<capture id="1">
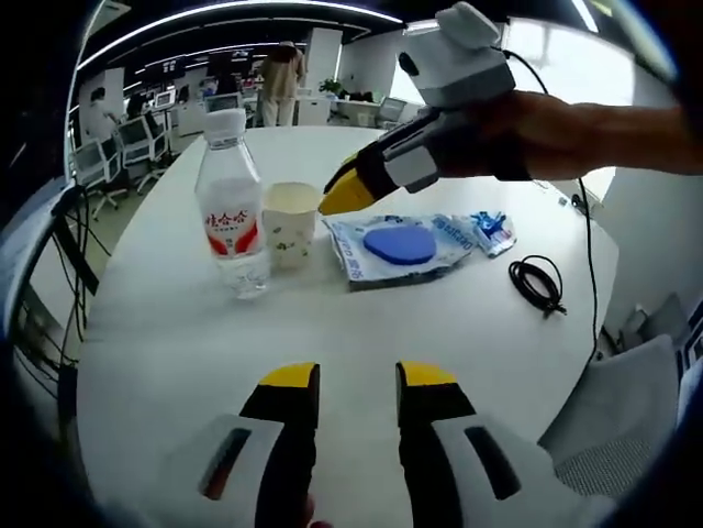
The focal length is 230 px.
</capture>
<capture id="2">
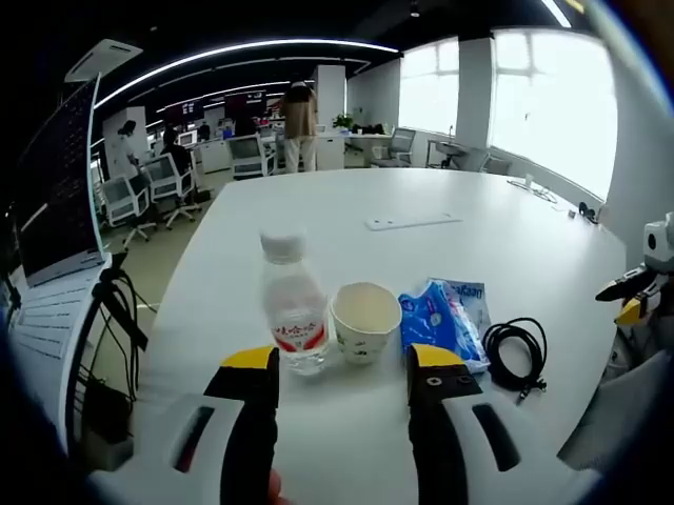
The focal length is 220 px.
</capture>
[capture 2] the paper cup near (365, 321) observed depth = 24.4 cm
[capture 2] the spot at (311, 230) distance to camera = 50.0 cm
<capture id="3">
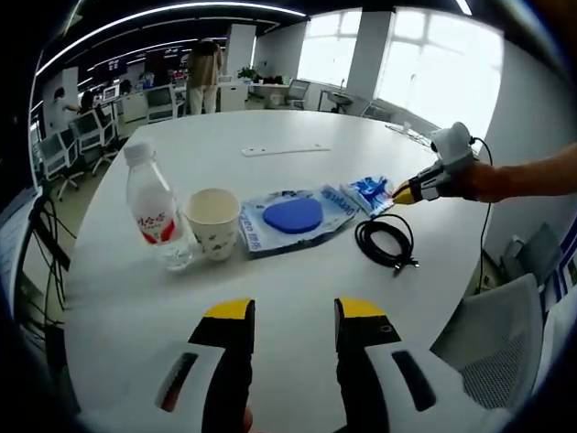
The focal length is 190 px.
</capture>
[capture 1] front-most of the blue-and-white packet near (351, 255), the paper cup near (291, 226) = the paper cup
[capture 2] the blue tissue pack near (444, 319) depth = 24.3 cm
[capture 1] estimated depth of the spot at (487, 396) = 16.9 cm
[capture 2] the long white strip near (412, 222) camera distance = 54.2 cm
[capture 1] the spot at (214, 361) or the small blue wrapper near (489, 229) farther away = the small blue wrapper near (489, 229)
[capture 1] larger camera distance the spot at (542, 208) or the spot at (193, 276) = the spot at (542, 208)
